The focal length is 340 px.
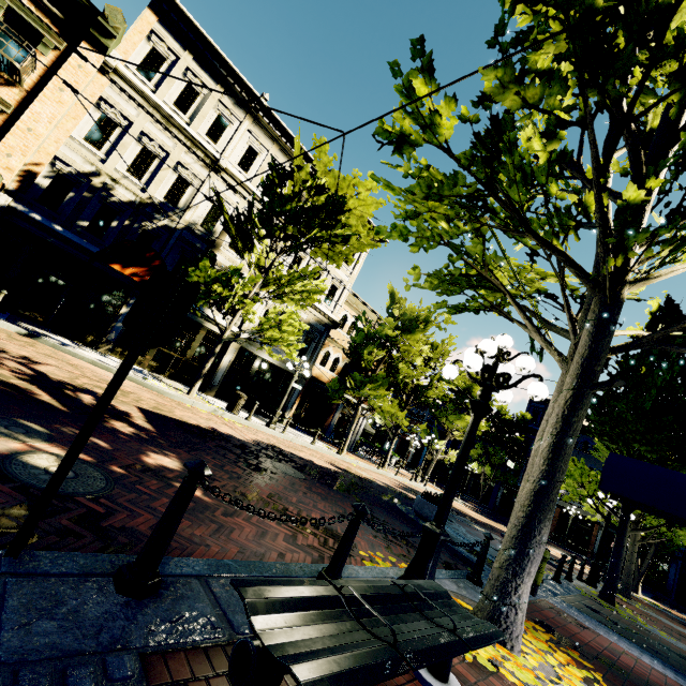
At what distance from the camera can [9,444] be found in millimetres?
3723

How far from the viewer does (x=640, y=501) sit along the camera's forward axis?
29.9 feet

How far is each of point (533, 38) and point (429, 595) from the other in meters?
8.01

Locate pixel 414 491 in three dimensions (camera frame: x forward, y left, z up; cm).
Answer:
(1923, -400, -832)

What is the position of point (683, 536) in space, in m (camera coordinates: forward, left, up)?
(13.28, -13.18, -7.49)

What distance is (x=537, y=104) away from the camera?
3.24 m

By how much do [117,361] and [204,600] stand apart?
14.1 metres

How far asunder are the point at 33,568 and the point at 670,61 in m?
9.60

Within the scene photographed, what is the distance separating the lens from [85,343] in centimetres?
1409

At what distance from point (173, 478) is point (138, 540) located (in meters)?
1.90

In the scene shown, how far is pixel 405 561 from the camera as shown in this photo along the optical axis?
20.0 ft

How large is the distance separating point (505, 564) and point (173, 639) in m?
3.97

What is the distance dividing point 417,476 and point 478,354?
23.2m

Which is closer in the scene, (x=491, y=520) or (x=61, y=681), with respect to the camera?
(x=61, y=681)

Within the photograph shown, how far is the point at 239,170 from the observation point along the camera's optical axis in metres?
17.4

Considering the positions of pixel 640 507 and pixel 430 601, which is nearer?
pixel 430 601

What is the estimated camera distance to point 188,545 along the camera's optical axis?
3391mm

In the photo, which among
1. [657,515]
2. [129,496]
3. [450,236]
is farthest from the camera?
[657,515]

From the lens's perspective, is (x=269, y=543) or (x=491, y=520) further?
(x=491, y=520)

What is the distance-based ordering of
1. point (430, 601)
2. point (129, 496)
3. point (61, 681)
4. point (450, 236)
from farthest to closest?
point (450, 236), point (129, 496), point (430, 601), point (61, 681)

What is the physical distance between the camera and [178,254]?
1605 cm

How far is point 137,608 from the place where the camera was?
2143mm

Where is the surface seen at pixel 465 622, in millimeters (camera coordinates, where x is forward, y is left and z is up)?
(2764, -989, -2250)
